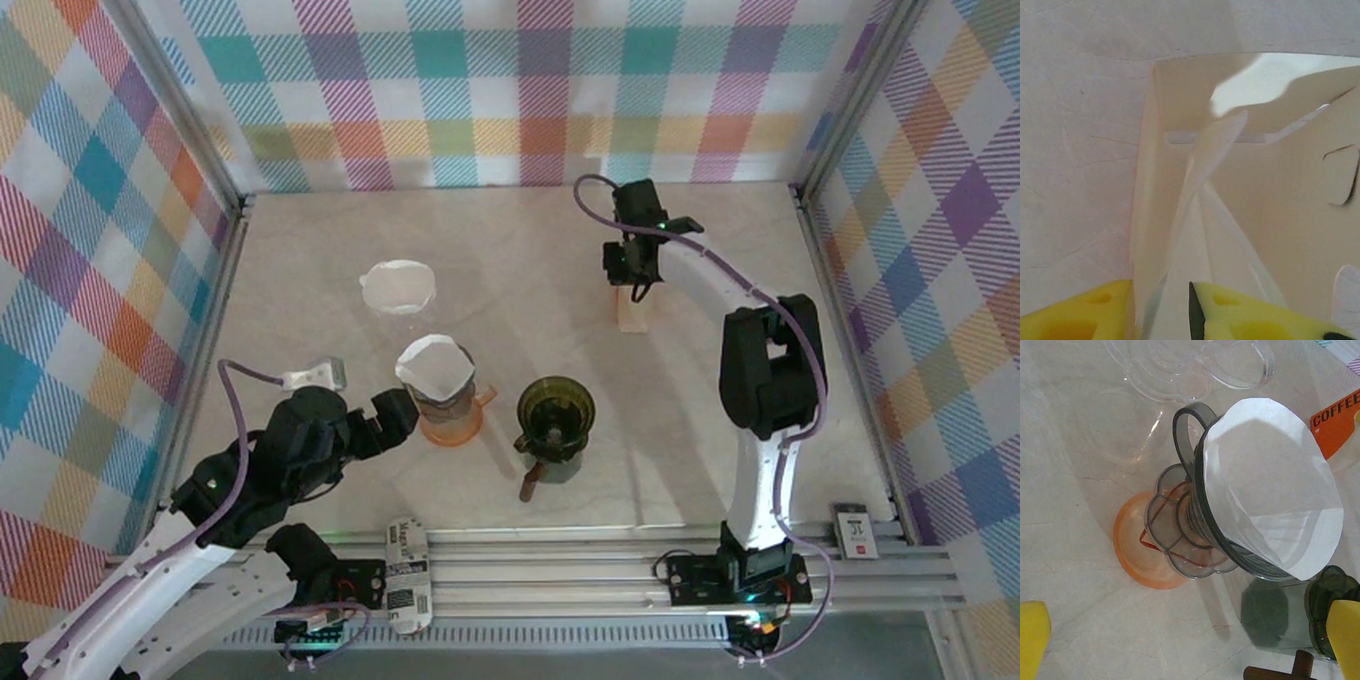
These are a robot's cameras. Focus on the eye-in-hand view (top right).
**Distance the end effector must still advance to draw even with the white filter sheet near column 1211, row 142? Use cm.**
9.5

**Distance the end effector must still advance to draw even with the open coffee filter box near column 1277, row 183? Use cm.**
8.1

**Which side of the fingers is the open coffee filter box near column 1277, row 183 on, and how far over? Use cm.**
5.7 right

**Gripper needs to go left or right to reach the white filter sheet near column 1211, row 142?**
right

